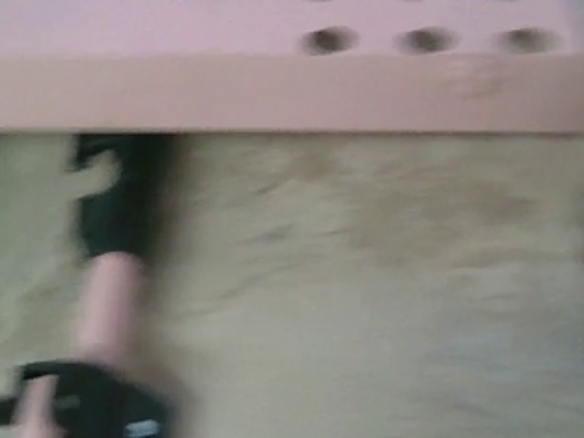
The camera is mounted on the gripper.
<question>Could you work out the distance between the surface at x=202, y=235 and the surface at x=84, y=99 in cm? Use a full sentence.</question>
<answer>The vector from the surface at x=202, y=235 to the surface at x=84, y=99 has a length of 7.8 cm.</answer>
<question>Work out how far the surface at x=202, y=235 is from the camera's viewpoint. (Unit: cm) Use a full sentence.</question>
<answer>The picture puts the surface at x=202, y=235 at a depth of 33.5 cm.</answer>
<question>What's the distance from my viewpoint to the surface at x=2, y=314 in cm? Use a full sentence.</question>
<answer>The estimated depth of the surface at x=2, y=314 from the camera is 33.6 cm.</answer>
